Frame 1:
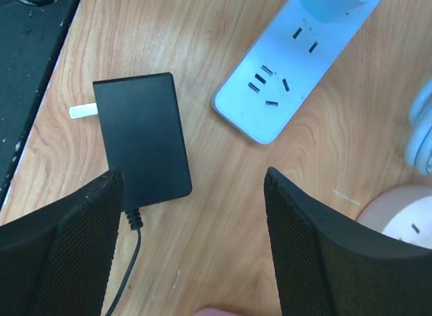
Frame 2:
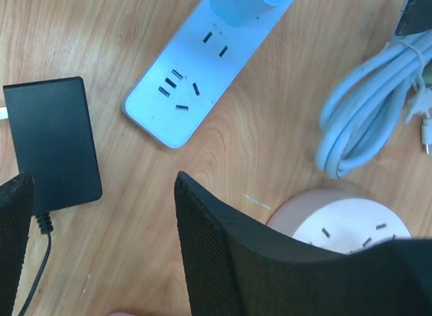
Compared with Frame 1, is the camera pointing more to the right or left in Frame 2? right
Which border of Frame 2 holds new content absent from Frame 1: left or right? right
